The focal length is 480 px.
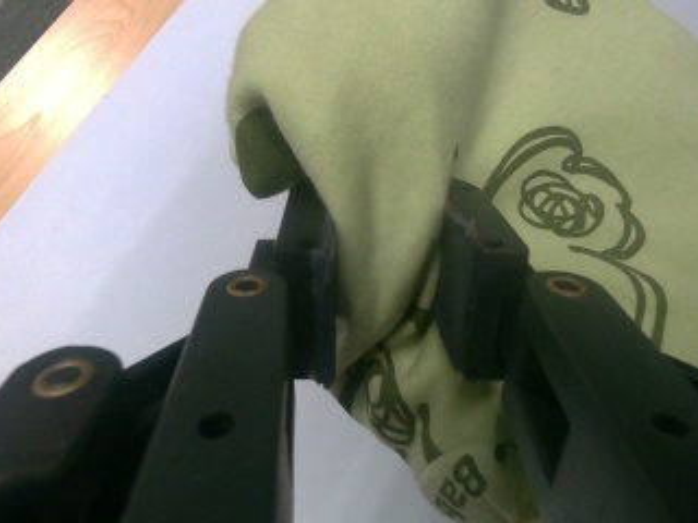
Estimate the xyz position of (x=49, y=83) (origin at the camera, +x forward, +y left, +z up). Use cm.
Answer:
(31.0, 19.8, 11.8)

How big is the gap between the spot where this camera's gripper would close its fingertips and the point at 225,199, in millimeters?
159

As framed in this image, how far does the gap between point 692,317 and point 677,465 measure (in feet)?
0.20

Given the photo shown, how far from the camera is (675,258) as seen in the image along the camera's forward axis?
0.10 meters

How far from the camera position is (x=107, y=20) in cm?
31.7

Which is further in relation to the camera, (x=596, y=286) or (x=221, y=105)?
(x=221, y=105)

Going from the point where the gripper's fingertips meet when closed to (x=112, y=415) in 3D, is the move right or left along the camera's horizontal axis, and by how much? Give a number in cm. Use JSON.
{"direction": "left", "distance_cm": 3.6}

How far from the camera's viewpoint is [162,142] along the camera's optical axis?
0.867 feet

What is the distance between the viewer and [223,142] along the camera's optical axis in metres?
0.26

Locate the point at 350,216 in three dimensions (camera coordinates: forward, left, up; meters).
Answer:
(0.096, 0.000, 0.009)

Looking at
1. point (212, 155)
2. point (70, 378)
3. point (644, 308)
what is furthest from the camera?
point (212, 155)

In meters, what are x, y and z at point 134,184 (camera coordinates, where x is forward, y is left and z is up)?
(0.258, 0.117, 0.042)

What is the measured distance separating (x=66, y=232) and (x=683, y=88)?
273 mm

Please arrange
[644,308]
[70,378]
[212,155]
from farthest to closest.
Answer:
1. [212,155]
2. [644,308]
3. [70,378]

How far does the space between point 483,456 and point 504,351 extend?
2.3 cm

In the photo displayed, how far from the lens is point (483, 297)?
86 millimetres

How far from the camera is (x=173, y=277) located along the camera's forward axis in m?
0.24

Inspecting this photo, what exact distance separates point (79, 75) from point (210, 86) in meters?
0.11

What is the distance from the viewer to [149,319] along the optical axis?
0.23 metres

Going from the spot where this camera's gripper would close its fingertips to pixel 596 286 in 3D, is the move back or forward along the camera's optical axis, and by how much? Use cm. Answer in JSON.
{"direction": "back", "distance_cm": 2.6}

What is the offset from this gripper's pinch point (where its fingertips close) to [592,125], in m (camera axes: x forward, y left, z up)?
(0.000, -0.051, 0.027)

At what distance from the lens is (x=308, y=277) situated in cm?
8.7

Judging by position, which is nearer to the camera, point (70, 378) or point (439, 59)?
point (70, 378)

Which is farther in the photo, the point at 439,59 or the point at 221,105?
the point at 221,105

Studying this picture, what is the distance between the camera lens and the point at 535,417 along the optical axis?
7.8 cm

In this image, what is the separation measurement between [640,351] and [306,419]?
6.49 inches

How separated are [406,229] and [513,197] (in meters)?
0.03
